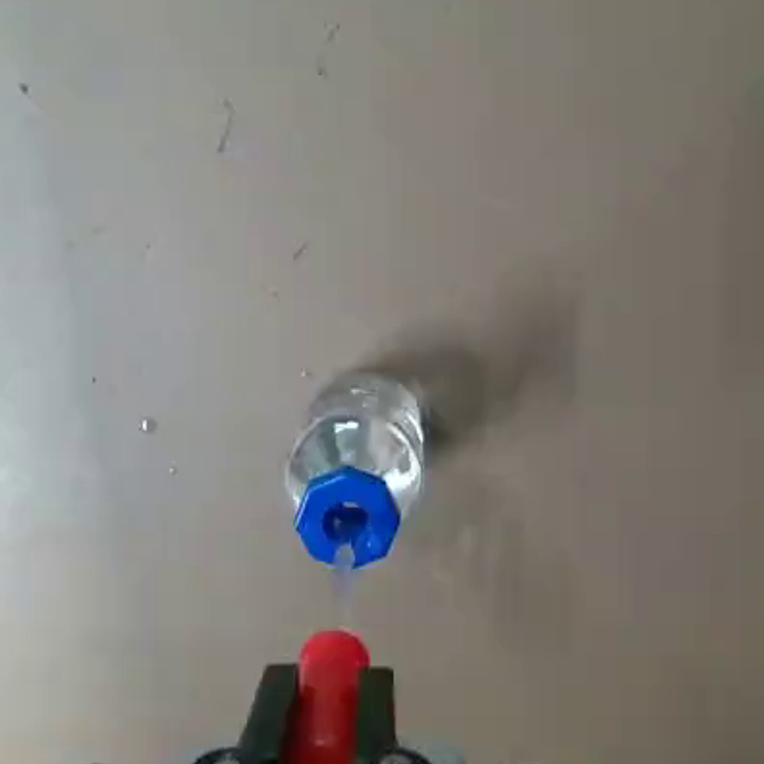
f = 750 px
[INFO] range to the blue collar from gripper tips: 11 cm
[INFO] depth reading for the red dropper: 14 cm
